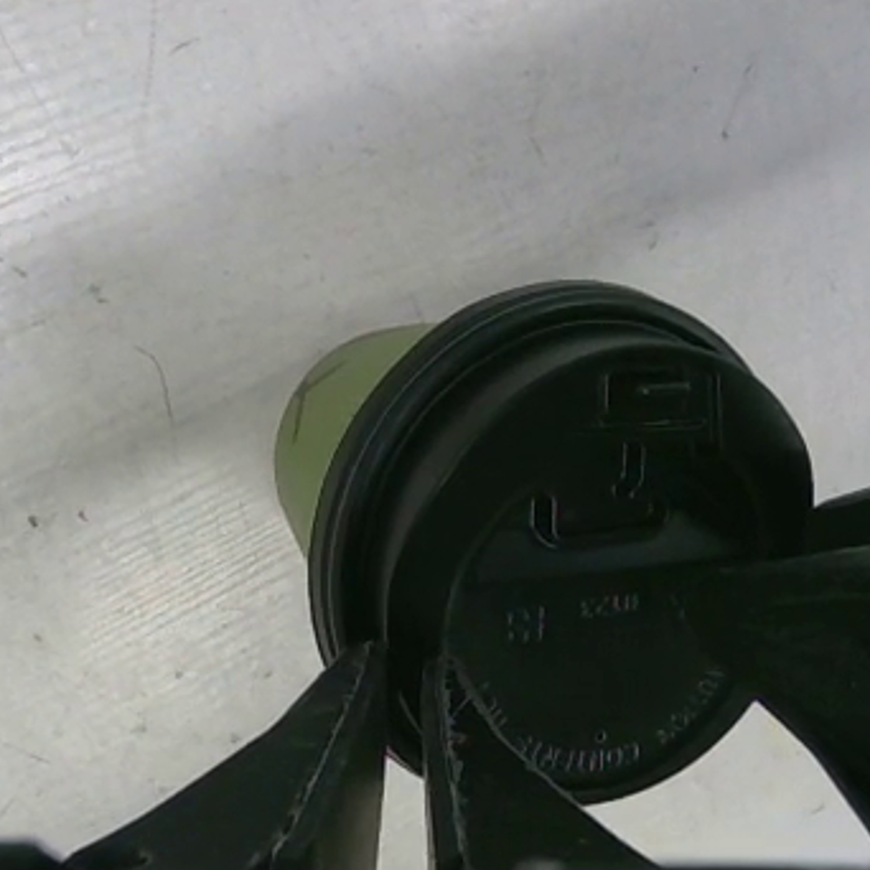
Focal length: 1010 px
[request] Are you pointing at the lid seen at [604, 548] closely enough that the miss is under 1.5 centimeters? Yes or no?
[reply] no
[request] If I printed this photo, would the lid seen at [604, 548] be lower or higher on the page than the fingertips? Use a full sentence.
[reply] The lid seen at [604, 548] is higher in the photo.
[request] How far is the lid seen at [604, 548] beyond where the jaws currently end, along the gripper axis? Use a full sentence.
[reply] The lid seen at [604, 548] lies ahead of the gripper tips, along the gripper axis, by 2.2 centimeters.
